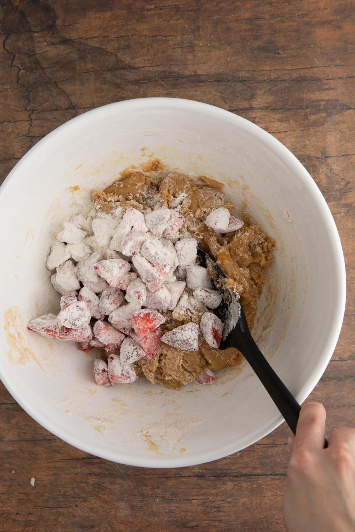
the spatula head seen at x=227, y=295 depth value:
36.2 centimeters
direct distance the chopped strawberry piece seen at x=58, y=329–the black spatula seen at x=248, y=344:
14.9 centimeters
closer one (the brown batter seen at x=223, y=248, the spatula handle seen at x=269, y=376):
the spatula handle
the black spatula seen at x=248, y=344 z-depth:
33.1 centimeters
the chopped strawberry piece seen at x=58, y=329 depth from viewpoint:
35.0 centimeters
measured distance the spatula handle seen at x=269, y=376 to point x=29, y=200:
22.5 centimeters
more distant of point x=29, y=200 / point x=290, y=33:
point x=290, y=33
